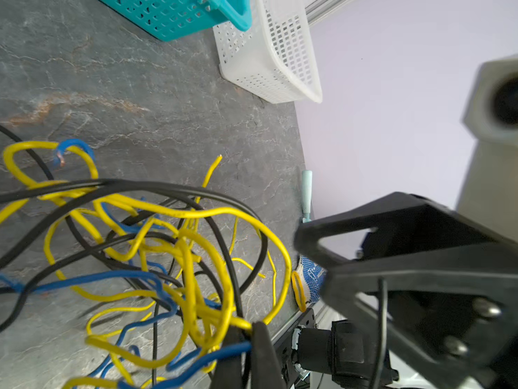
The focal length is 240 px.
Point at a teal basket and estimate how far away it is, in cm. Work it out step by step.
Pixel: (170, 19)
Edges: (129, 20), (251, 20)
Size in the image = 251 - 129 = 122 px
True size ≈ 13.0 cm
Depth = focal length × true size / size in the image = 240 × 13.0 / 122 = 25.6 cm
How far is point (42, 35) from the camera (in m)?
0.185
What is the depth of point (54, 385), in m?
0.155
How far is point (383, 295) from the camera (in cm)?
9.6
